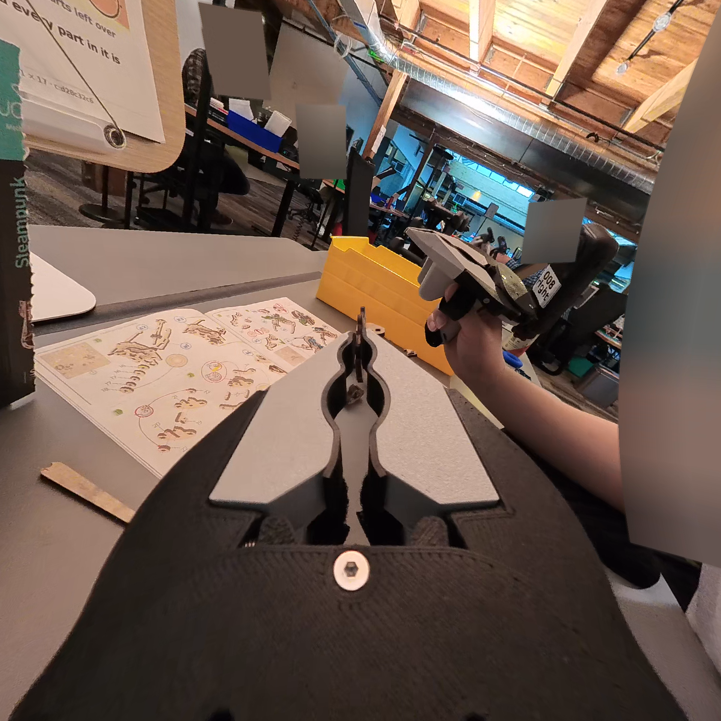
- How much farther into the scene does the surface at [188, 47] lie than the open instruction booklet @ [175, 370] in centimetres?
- 348.4 cm
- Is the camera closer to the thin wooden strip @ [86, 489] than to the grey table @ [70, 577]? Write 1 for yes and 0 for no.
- 0
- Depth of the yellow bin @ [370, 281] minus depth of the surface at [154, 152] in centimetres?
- 23.9 cm
